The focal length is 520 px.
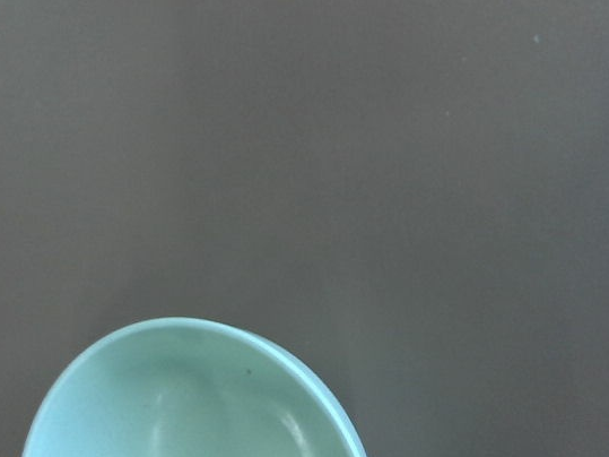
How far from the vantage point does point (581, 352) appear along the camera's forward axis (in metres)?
0.19

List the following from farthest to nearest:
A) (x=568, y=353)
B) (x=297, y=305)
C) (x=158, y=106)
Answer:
(x=158, y=106)
(x=297, y=305)
(x=568, y=353)

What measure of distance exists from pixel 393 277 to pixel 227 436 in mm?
91

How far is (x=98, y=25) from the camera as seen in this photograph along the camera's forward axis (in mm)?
257

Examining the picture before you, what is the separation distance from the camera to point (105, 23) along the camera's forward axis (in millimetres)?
256

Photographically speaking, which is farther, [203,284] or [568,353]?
[203,284]

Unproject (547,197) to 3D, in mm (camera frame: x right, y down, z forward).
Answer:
(89, -11, 193)

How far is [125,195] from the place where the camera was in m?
0.25

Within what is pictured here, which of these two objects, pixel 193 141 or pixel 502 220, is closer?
pixel 502 220

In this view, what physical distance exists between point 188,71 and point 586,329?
19.6cm

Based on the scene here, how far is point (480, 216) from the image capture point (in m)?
0.20

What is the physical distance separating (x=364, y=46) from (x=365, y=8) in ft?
0.05

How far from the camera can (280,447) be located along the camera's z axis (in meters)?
0.20

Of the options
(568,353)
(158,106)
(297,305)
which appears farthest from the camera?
(158,106)

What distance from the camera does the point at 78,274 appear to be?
0.830ft

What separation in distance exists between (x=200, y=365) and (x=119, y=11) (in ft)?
0.57

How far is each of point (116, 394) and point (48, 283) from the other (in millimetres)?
84

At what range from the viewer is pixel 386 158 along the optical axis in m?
0.21

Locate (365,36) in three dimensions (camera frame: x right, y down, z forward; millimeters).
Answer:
(25, -80, 217)

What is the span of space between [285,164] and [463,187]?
0.243 feet

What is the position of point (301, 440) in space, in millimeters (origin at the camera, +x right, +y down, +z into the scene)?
(-1, 80, 201)

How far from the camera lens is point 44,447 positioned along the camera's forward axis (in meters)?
0.20

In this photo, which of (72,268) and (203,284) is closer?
(203,284)
